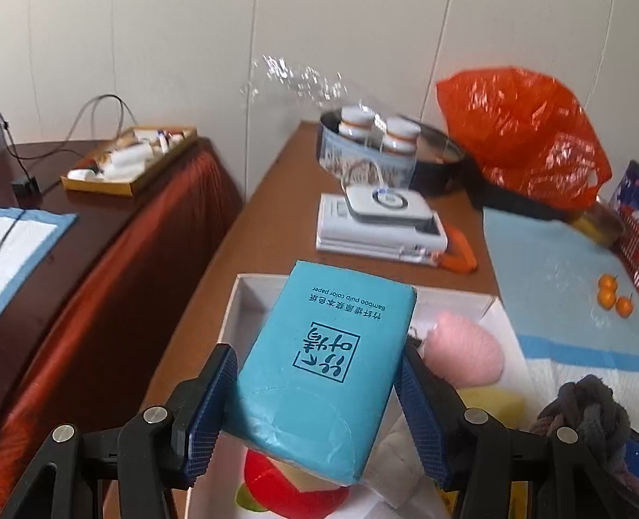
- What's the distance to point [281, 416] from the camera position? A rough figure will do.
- Around 4 inches
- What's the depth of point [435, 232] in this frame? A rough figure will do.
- Around 14 inches
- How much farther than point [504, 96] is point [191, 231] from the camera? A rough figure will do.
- Around 9 inches
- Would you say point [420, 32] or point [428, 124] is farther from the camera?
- Point [428, 124]
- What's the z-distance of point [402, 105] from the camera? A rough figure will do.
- Around 26 inches
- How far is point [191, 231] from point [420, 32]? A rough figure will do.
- Around 25 inches
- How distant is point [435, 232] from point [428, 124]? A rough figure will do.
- Around 17 inches
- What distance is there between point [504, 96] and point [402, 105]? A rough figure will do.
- Around 10 inches
